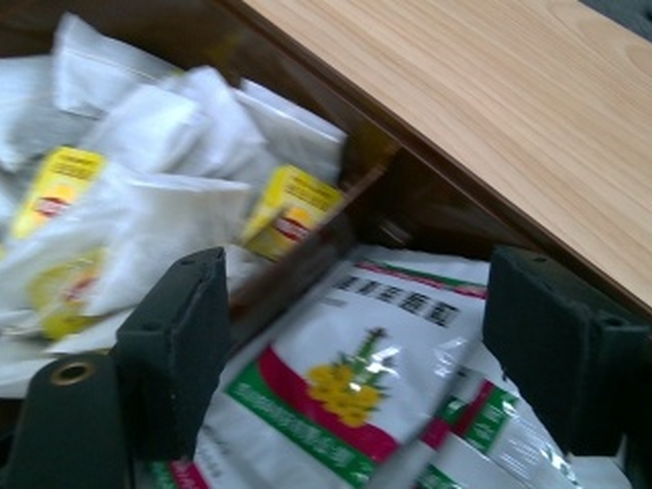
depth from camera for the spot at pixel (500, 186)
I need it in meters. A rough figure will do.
0.19 meters
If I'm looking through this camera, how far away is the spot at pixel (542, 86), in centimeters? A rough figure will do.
22 centimeters
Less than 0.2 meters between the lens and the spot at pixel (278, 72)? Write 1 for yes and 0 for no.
1
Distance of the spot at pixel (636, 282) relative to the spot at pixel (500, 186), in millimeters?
65 millimeters
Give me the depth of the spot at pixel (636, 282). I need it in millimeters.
179 millimeters
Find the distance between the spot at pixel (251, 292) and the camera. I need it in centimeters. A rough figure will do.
11 centimeters
